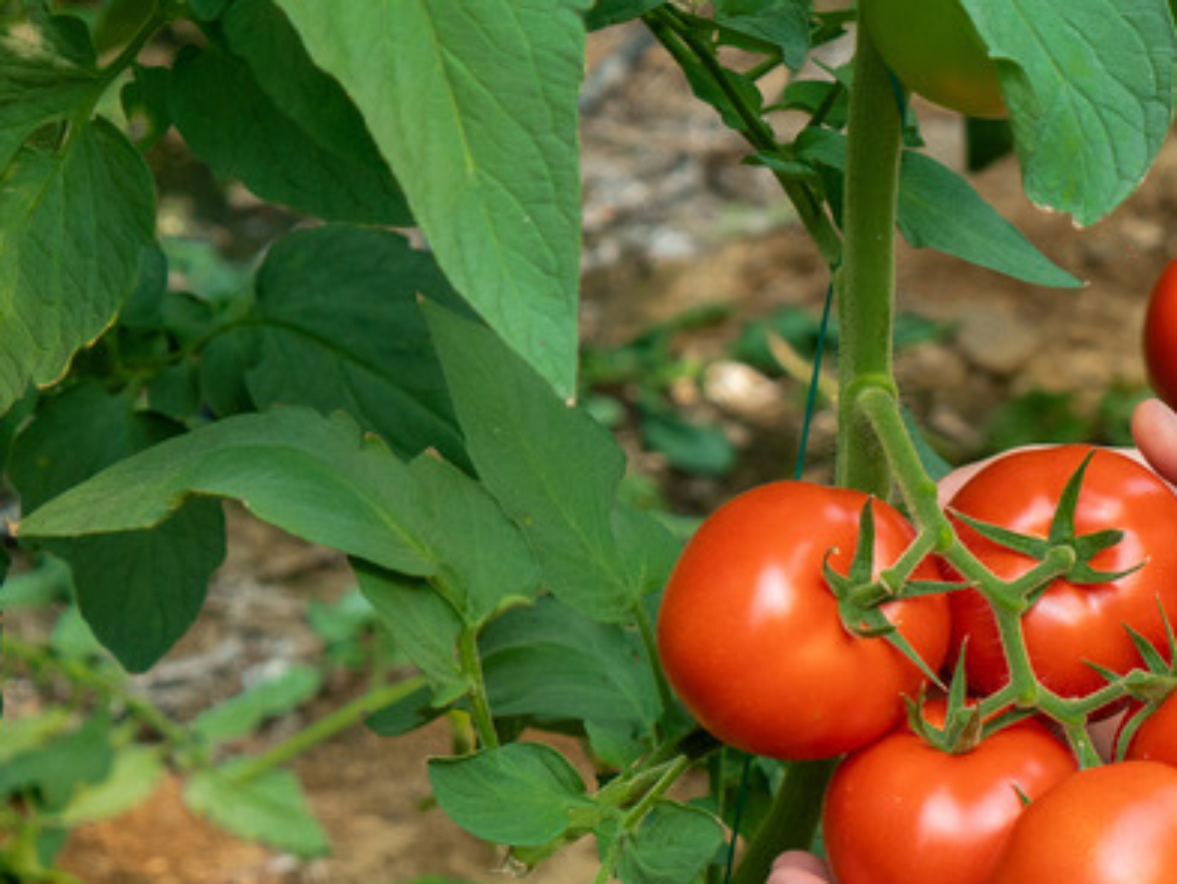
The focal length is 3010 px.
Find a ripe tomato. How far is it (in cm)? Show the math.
Position in the image: (792, 624)
Opposite edges: (744, 492), (837, 753)
Span in pixels = √((837 - 744)² + (753 - 492)²) = 277 px
Actual span ≈ 6.8 cm
Depth = focal length × actual span / span in pixels = 3010 × 6.8 / 277 = 73.9 cm
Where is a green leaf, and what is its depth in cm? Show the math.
Position in the image: (268, 483)
Opposite edges: (37, 507), (417, 492)
Span in pixels = √((417 - 37)² + (507 - 492)²) = 380 px
Actual span ≈ 9.2 cm
Depth = focal length × actual span / span in pixels = 3010 × 9.2 / 380 = 72.9 cm
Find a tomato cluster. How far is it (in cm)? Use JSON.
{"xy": [1022, 711], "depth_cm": 75.8}
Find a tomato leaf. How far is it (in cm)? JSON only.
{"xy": [19, 280], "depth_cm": 72.3}
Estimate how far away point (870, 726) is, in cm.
75.9
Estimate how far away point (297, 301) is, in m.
0.83
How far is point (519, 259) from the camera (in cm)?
59.0
